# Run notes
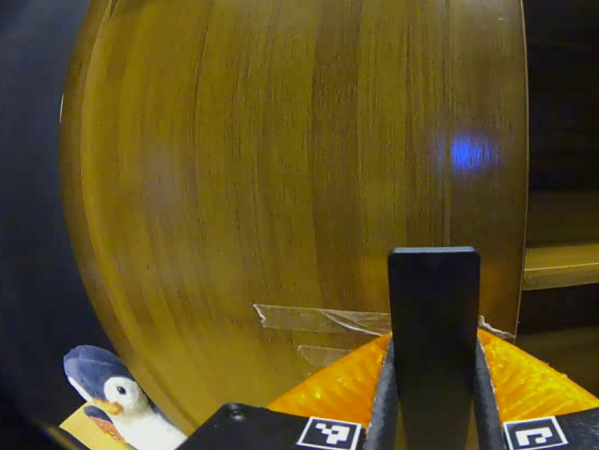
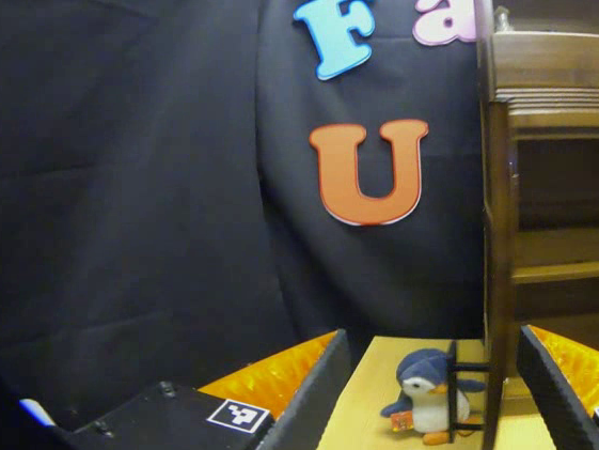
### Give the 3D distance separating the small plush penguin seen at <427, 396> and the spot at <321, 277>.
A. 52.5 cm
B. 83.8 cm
A

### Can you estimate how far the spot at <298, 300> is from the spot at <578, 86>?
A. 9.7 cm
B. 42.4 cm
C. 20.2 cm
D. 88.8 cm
D

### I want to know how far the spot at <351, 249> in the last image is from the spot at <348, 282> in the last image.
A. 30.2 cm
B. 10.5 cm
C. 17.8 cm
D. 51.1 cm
B

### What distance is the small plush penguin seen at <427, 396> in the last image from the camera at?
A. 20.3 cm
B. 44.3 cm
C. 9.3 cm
B

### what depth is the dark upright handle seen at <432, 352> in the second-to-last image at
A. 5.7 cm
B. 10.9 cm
B

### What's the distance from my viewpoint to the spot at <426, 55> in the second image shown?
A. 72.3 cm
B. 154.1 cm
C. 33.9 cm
A

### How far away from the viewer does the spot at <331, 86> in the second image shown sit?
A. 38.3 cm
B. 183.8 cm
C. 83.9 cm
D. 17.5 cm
C

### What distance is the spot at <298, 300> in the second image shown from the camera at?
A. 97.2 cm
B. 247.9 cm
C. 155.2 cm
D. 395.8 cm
A

